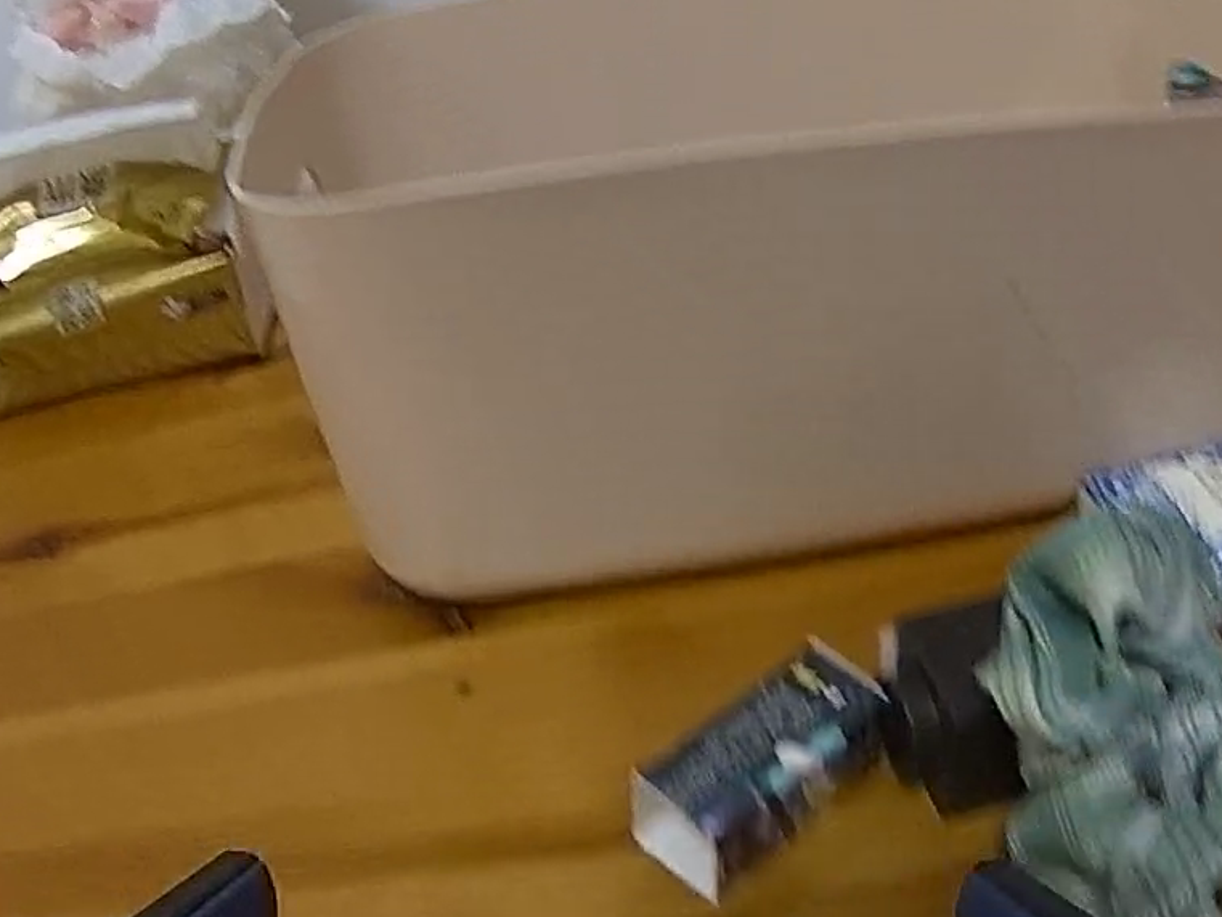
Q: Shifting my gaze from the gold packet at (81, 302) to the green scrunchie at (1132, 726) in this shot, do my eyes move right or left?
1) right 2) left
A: 1) right
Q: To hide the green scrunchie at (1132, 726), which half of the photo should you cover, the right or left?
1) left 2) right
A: 2) right
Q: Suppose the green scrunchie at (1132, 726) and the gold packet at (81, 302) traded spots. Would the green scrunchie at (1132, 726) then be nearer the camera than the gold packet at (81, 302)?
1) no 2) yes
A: 1) no
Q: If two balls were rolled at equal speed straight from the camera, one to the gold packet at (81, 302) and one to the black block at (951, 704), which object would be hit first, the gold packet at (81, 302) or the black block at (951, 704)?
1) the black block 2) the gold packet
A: 1) the black block
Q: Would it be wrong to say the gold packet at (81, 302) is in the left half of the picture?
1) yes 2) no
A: 2) no
